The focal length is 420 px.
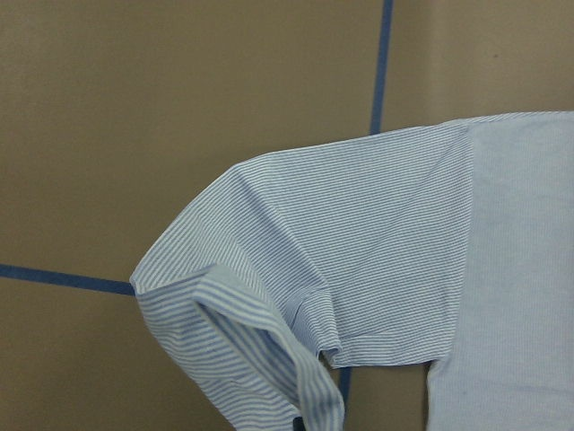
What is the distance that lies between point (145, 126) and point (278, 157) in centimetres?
12.3

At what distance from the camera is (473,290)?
373 millimetres

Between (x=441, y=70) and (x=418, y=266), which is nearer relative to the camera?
(x=418, y=266)

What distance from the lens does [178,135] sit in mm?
377

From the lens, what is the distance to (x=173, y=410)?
32.6 centimetres

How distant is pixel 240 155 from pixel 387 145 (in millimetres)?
138

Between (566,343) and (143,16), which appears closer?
(566,343)

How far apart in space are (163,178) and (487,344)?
31.8cm

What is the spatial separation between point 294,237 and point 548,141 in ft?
0.91

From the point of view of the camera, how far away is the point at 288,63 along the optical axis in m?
0.41

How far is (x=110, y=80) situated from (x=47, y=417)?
11.26 inches

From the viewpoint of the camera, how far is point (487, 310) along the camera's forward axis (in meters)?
0.37

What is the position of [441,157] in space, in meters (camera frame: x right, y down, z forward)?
(0.147, -0.058, 0.399)

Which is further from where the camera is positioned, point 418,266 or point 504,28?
point 504,28

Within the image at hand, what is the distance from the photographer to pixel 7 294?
0.33m

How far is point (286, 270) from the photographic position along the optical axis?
1.171 feet

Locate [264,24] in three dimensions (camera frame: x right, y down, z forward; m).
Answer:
(-0.023, -0.191, 0.412)

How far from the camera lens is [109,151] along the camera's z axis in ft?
1.20

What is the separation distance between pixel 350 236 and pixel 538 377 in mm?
203

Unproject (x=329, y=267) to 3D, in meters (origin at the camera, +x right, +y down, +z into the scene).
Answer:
(0.036, 0.043, 0.361)

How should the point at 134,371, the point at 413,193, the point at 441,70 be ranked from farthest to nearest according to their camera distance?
1. the point at 441,70
2. the point at 413,193
3. the point at 134,371

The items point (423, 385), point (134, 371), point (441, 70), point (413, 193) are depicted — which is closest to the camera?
point (134, 371)

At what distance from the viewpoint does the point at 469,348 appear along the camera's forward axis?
361 mm
